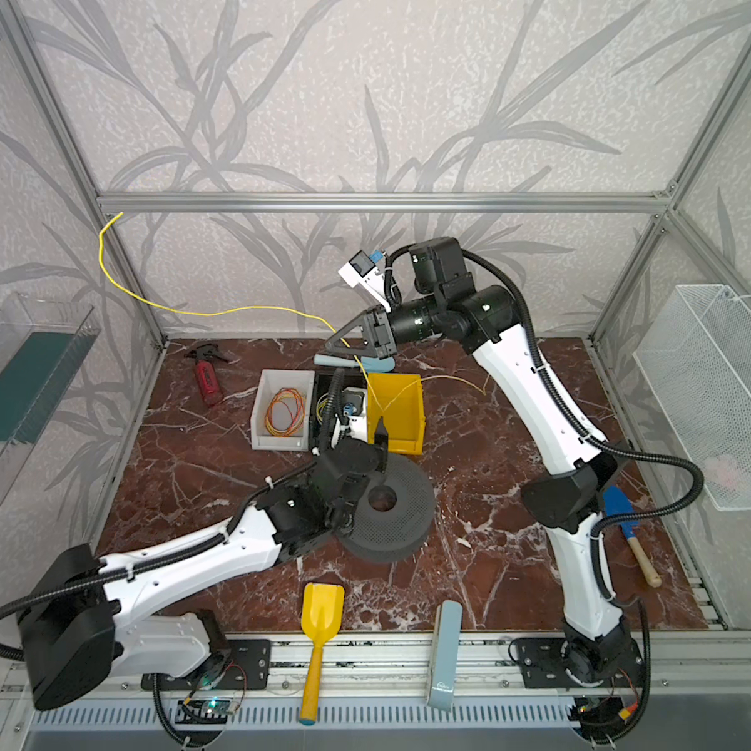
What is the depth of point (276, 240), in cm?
106.1
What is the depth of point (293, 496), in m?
0.59
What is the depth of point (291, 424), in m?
1.00
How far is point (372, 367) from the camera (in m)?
1.17
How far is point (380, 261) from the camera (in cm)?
64.9
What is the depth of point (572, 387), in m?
1.14
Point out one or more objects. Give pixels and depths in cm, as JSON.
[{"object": "grey perforated cable spool", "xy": [410, 520], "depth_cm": 84.7}, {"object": "orange and red cable coil", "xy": [284, 415], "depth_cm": 101.3}, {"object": "aluminium frame rail", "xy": [648, 204], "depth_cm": 96.9}, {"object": "white storage bin", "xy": [283, 410], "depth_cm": 101.5}]
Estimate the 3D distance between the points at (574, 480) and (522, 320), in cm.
19.7
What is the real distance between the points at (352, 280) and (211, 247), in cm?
56.9
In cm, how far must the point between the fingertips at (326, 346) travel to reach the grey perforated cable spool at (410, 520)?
37.8
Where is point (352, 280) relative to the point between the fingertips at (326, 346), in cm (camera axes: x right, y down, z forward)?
3.9, -8.9, -4.0
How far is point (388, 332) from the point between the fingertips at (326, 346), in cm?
10.8
